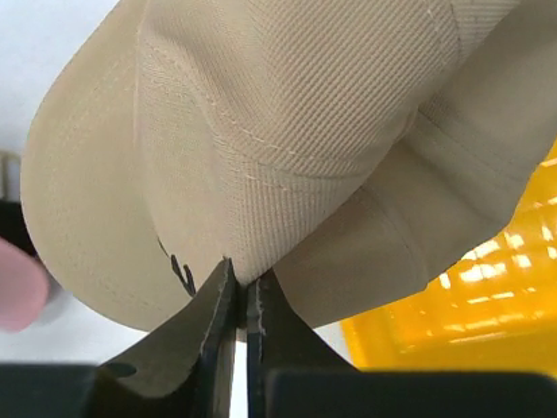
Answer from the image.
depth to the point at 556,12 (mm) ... 127
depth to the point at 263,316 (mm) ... 99
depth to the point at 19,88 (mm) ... 552
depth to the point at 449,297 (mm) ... 412
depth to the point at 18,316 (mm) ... 542
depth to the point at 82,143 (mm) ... 218
